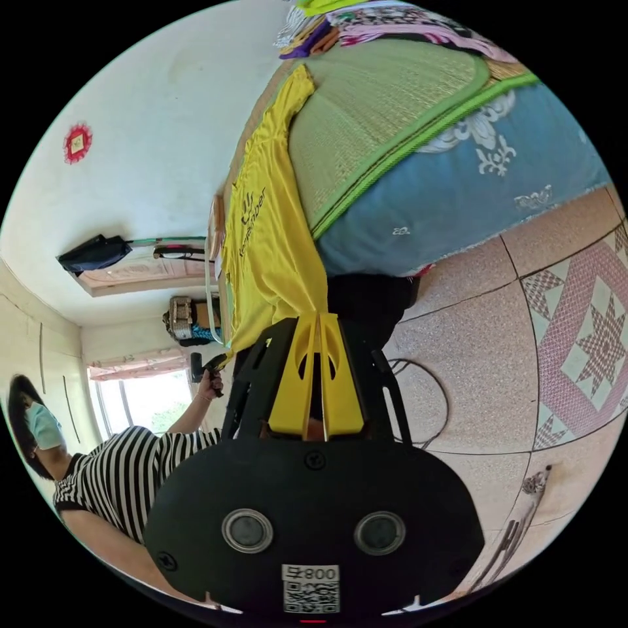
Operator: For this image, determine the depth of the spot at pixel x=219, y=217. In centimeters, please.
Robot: 102.6 cm.
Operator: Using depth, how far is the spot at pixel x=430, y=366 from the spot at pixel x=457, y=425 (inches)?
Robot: 11.9 in.
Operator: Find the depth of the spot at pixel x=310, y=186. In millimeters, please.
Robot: 264 mm.
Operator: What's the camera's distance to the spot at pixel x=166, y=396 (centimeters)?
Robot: 260.8 cm.
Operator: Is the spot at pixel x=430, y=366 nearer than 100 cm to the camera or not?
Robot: Yes.
